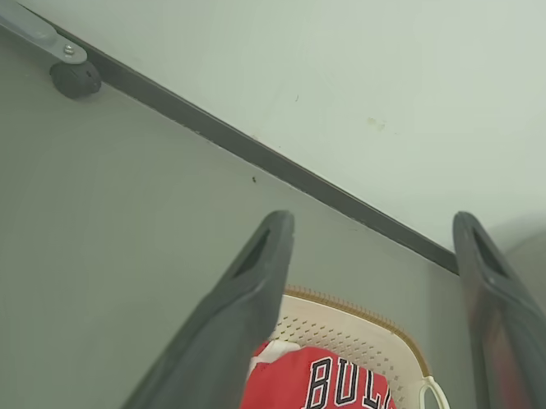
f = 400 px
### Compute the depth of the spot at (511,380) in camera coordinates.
~6.5 cm

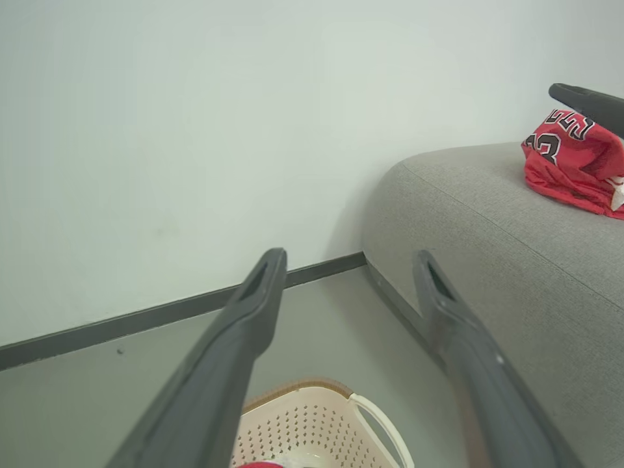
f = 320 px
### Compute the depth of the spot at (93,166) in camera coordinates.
~45.7 cm

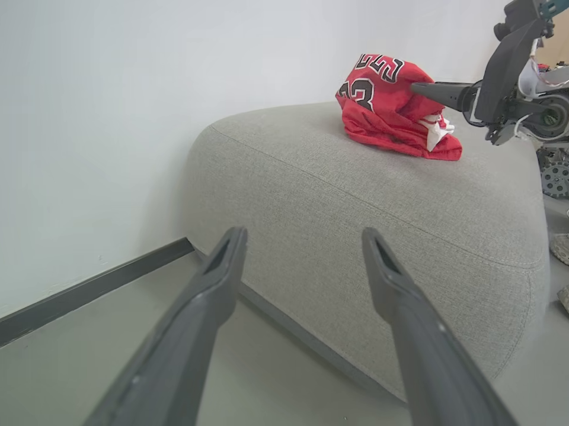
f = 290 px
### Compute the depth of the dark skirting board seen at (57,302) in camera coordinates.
~47.7 cm

